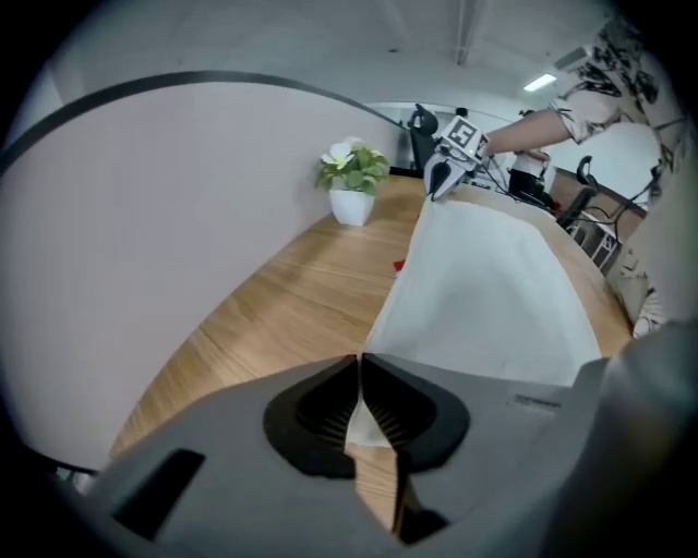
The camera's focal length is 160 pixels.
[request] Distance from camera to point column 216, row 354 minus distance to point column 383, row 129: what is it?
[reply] -304 mm.
